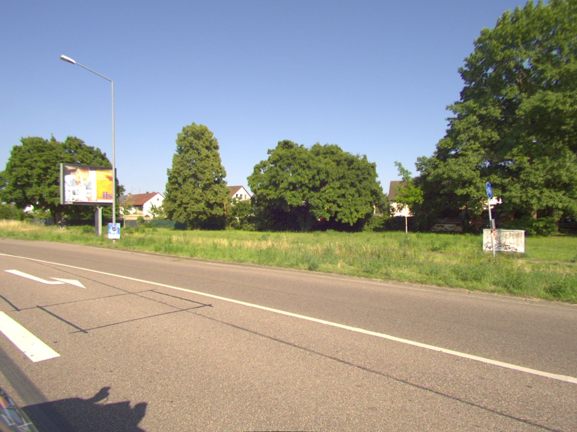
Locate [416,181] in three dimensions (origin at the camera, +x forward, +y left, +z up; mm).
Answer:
(38978, -13725, 3603)

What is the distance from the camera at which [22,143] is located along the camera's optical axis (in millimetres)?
57849

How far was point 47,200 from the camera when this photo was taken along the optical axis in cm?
5312

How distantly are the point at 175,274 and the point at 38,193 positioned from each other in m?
54.5

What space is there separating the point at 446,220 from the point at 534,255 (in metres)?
30.9

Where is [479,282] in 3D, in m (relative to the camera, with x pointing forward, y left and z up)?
(8.22, -4.30, -1.46)

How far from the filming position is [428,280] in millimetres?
8412

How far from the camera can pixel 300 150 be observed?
38.4m

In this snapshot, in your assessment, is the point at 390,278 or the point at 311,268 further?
the point at 311,268

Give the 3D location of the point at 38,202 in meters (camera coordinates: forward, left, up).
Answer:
(56.73, 39.97, 2.11)

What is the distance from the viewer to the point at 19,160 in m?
53.2

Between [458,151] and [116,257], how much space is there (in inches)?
1359

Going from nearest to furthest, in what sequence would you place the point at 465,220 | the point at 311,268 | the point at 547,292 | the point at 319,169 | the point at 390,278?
1. the point at 547,292
2. the point at 390,278
3. the point at 311,268
4. the point at 319,169
5. the point at 465,220

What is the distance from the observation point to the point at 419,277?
28.9ft

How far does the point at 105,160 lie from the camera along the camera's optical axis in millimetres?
61603

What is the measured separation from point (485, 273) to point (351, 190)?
101 ft

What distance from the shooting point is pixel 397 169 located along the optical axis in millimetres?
35387

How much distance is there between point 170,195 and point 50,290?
43.3m

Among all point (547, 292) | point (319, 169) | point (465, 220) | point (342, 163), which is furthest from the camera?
point (465, 220)

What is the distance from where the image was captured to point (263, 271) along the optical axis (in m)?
11.2

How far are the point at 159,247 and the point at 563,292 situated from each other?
14.5 meters

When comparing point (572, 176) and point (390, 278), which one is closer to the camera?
point (390, 278)

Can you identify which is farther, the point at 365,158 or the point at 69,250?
the point at 365,158
